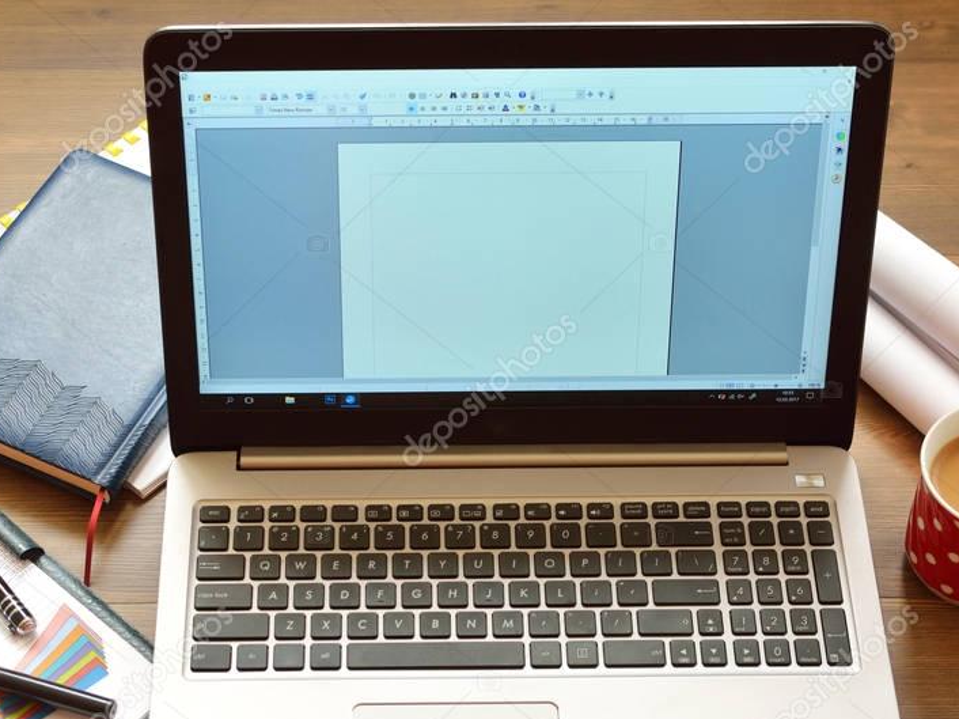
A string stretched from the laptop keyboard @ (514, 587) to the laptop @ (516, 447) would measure 8.2 cm.
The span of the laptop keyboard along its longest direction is 33.1 cm.
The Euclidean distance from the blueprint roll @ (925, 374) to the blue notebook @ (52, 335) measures 48.8 cm.
